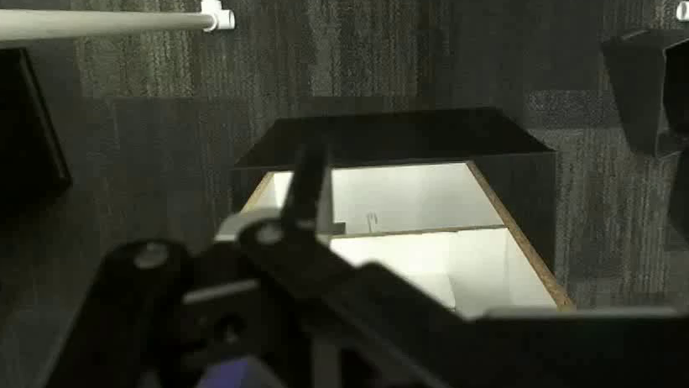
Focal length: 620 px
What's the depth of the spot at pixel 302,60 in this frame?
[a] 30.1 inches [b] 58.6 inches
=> b
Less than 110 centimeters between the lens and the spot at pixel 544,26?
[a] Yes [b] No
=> b
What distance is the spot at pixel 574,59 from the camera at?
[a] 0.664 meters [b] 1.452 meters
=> b
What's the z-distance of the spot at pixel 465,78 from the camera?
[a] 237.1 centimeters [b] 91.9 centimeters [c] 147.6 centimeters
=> c
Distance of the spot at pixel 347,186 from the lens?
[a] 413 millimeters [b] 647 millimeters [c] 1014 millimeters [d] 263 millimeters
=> c
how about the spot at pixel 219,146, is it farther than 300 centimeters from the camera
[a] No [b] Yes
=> a
